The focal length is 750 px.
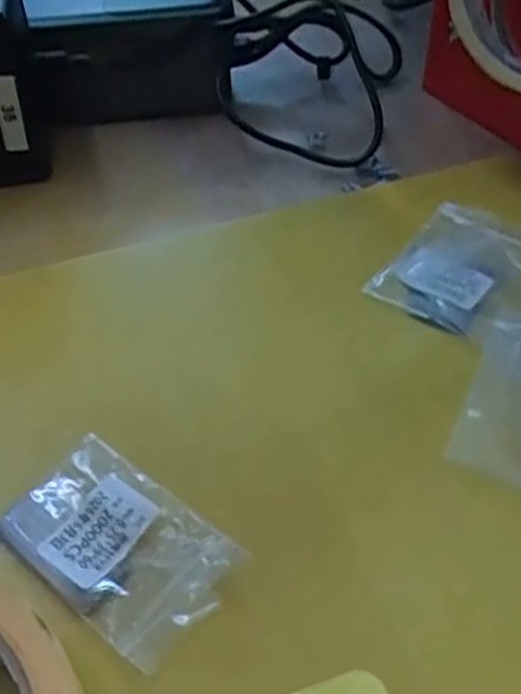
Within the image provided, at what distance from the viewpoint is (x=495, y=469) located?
213 mm

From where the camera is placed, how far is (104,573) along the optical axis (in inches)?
7.65

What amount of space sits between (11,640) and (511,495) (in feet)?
0.45

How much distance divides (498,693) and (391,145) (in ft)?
0.80

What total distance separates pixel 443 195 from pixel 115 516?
0.616ft

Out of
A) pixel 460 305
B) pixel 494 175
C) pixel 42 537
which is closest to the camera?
pixel 42 537

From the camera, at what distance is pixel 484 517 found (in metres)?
0.20

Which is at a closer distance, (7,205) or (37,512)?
(37,512)

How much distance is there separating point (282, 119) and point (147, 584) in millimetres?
255

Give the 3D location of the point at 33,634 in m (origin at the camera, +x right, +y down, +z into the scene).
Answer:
(-0.051, 0.064, 0.163)

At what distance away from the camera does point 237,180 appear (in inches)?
13.33

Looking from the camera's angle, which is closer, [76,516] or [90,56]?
[76,516]

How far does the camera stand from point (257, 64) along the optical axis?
0.39 m

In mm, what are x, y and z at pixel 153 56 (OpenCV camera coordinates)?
(-49, -133, 346)

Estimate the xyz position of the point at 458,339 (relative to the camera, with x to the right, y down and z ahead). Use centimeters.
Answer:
(6.6, -0.2, 25.2)

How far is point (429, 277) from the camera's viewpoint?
0.27m

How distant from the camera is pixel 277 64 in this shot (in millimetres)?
400

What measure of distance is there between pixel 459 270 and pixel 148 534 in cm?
14.6

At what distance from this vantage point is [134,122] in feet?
1.23

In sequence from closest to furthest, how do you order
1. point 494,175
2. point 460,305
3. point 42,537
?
1. point 42,537
2. point 460,305
3. point 494,175

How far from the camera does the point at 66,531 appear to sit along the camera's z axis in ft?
0.66

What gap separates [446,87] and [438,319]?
16.2 centimetres

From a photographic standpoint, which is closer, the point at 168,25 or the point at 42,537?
the point at 42,537
